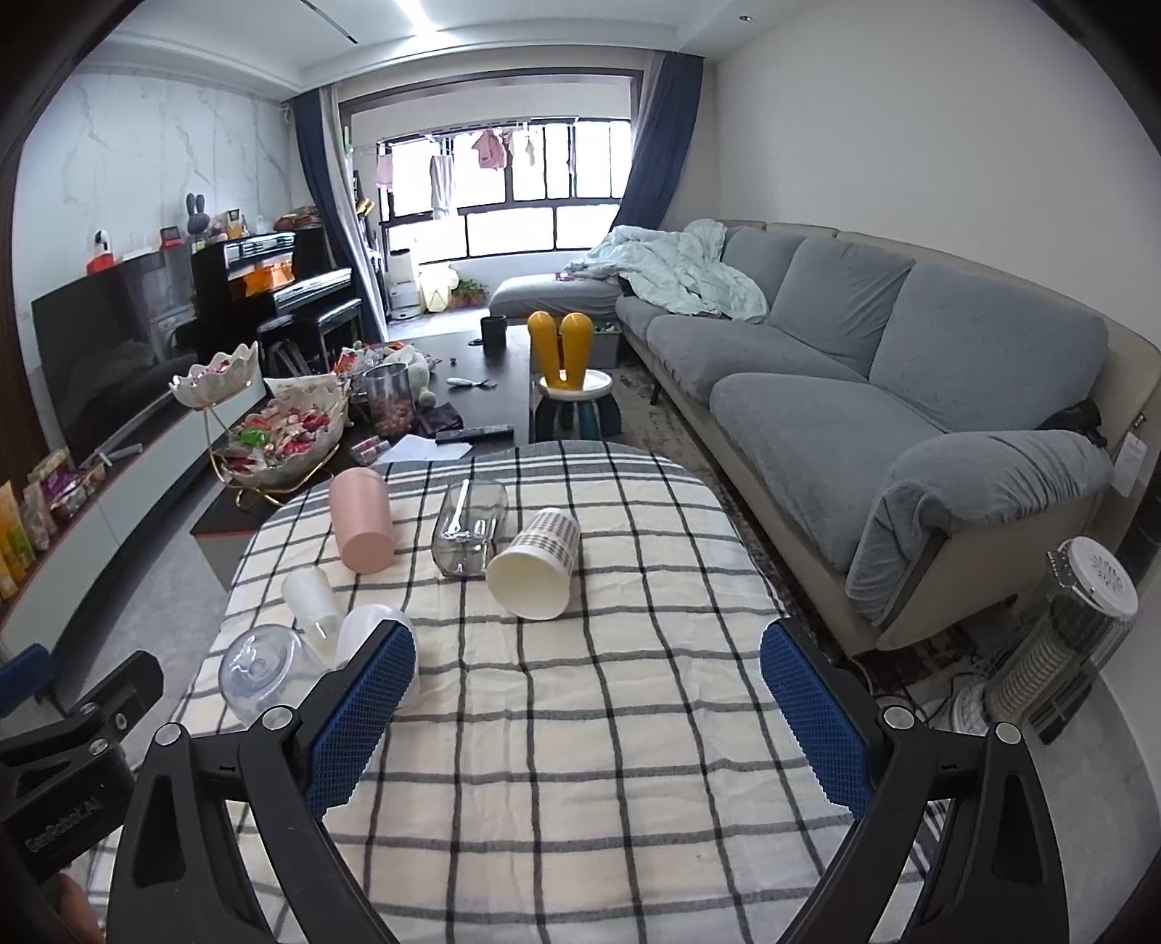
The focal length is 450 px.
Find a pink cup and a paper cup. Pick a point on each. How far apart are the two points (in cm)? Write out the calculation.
Pink cup: at (360, 502), depth ≈ 42.5 cm
Paper cup: at (530, 578), depth ≈ 36.2 cm
Offset across the image ≈ 19.8 cm
Depth offset = 42.5 - 36.2 = 6.3 cm
Straight-line distance = √(offset across the image² + depth offset²) = √(19.8² + 6.3²) = 20.8 cm
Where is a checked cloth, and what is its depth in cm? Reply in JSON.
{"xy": [602, 772], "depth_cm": 26.5}
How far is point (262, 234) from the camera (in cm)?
183.6
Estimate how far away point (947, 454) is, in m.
0.434
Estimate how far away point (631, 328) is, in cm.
203.9
